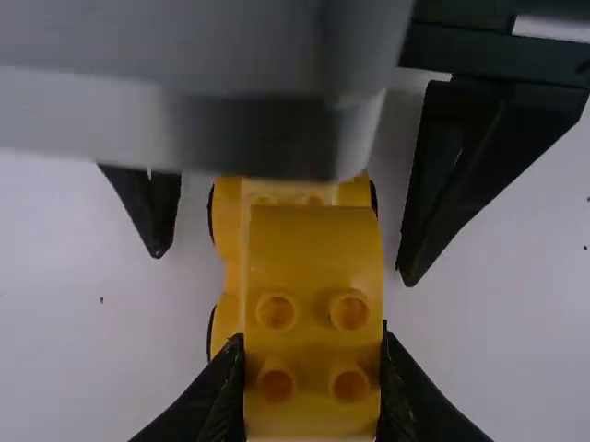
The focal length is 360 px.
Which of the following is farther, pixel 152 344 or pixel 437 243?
pixel 152 344

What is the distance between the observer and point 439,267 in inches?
5.94

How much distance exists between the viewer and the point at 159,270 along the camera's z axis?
6.07 inches

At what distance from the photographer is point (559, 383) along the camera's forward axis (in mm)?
147

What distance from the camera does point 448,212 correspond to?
109 mm

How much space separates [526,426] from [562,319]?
4.7 centimetres

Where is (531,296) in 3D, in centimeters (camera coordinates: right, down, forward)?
(9.5, 3.0, 14.9)

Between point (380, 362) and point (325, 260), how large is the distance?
0.025 meters

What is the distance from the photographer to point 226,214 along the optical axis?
122 mm

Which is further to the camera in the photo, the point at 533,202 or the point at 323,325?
the point at 533,202

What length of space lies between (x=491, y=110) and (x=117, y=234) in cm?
14.8

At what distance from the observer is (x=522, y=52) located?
77mm

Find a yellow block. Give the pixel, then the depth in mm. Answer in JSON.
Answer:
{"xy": [312, 314], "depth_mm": 80}

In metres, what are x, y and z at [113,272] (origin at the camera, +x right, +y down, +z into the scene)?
(-0.082, 0.021, 0.155)

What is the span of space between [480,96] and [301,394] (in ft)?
0.292

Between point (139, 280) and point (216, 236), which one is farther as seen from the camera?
point (139, 280)

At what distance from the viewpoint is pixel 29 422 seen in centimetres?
15.3

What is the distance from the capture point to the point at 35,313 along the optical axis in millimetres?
155
